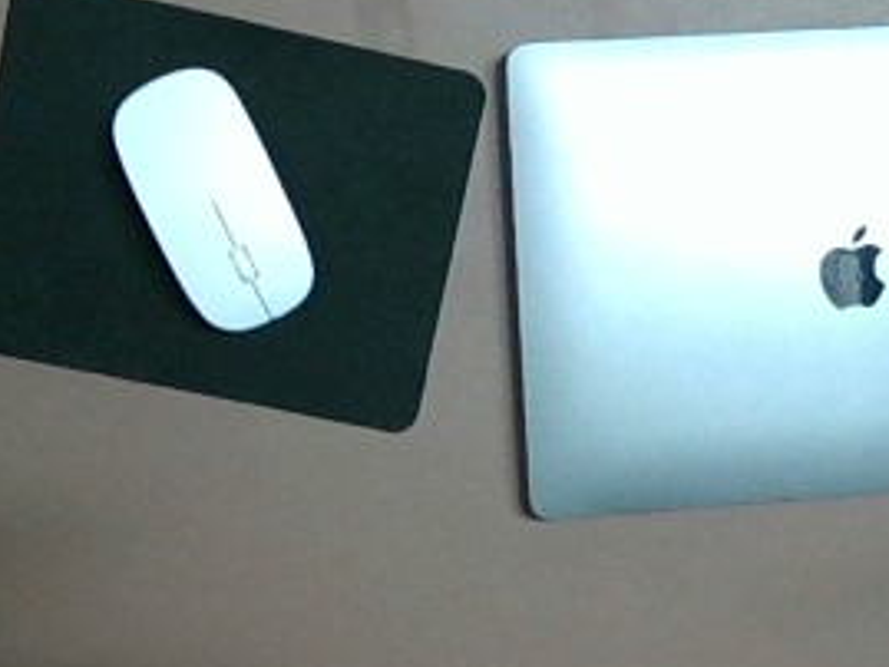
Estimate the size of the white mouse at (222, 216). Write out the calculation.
True span ≈ 11.2 cm
Edge pixels: (154, 80), (274, 319)
Span in pixels = √((274 - 154)² + (319 - 80)²) = 267 px
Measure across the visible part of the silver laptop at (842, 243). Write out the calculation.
True span ≈ 20.8 cm
Edge pixels: (832, 32), (855, 494)
Span in pixels = √((855 - 832)² + (494 - 32)²) = 463 px
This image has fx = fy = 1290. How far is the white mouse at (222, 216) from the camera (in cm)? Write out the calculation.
Distance = focal length · true span / span in pixels = 1290 · 11.2 / 267 = 54.1 cm
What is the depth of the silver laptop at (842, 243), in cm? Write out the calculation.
Distance = focal length · true span / span in pixels = 1290 · 20.8 / 463 = 58.0 cm
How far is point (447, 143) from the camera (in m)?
0.563
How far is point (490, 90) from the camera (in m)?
0.562
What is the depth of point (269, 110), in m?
0.555
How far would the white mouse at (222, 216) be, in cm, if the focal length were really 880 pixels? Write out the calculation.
Distance = focal length · true span / span in pixels = 880 · 11.2 / 267 = 36.9 cm
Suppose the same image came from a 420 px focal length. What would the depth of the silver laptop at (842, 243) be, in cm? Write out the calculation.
Distance = focal length · true span / span in pixels = 420 · 20.8 / 463 = 18.9 cm
